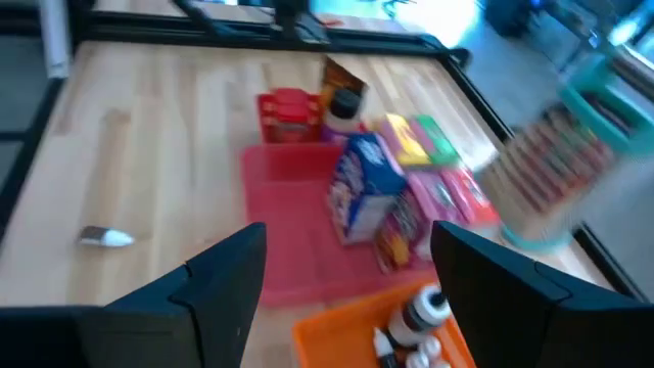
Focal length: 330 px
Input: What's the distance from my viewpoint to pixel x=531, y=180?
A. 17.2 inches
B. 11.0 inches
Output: A
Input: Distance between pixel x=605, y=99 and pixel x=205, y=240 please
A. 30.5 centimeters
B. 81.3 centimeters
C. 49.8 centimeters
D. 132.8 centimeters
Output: C
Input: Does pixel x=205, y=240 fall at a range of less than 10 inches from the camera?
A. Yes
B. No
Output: B
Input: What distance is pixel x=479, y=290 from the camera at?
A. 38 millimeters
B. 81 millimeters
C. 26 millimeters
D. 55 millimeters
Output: B
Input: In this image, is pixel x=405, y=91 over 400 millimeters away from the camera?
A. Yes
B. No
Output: A
